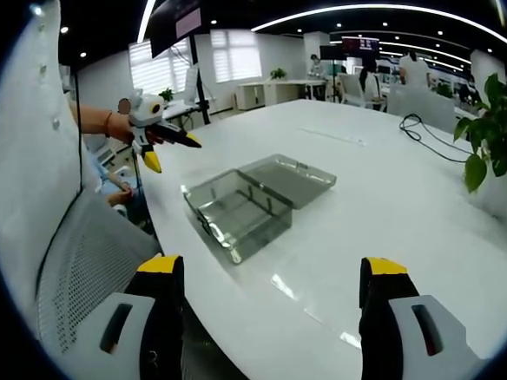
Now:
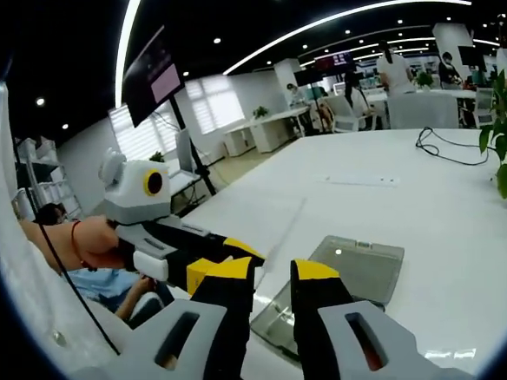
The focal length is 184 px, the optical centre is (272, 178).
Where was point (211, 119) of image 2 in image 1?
[228, 69]
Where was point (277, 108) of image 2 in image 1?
[295, 75]
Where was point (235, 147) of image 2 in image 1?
[245, 101]
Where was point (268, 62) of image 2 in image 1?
[299, 30]
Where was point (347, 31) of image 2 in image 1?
[385, 24]
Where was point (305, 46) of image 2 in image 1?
[339, 25]
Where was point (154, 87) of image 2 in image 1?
[178, 25]
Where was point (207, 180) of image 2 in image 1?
[205, 113]
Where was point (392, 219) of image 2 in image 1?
[343, 164]
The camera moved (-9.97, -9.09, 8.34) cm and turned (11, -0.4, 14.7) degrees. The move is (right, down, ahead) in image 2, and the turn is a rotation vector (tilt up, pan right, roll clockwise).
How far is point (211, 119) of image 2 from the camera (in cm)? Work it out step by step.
In image 1: (228, 69)
Lens distortion: too large to triangulate
Depth by eye ≈ 505.0 cm
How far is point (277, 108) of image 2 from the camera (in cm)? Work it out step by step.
In image 1: (295, 75)
Lens distortion: too large to triangulate
Depth by eye ≈ 640.6 cm
